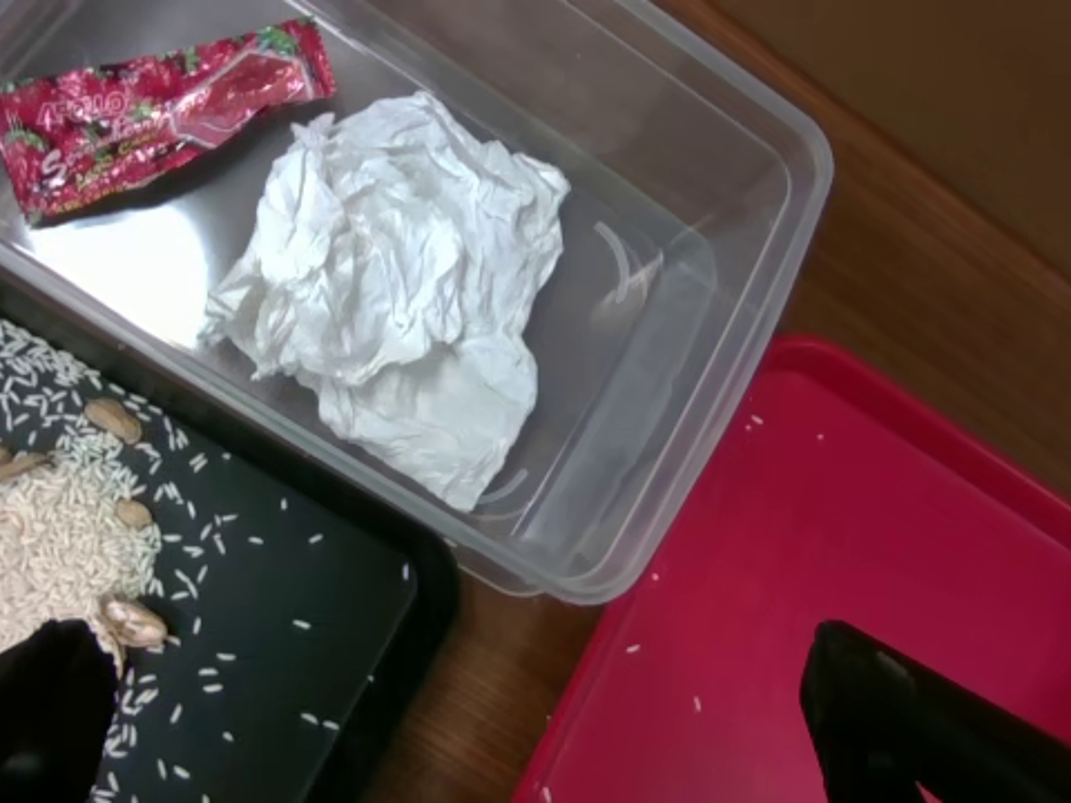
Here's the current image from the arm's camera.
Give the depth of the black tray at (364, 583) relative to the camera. 29 cm
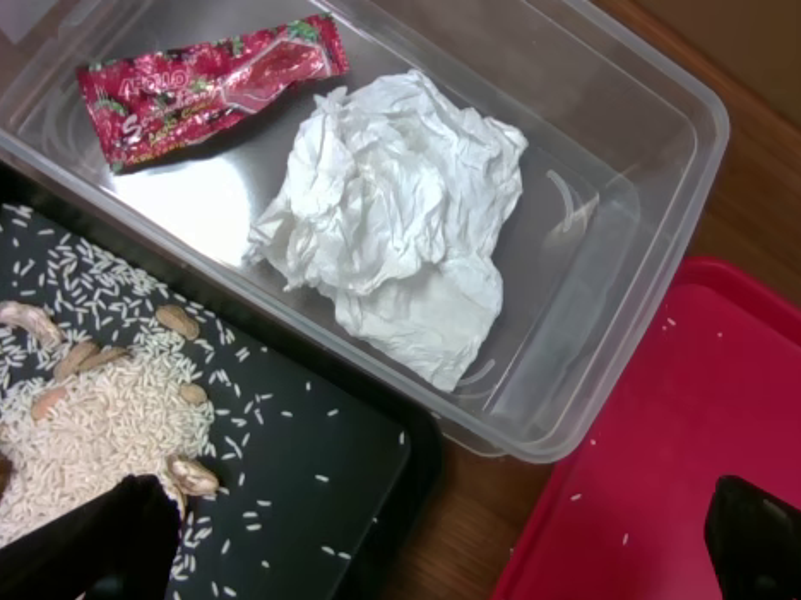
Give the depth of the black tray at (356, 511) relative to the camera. 29 cm
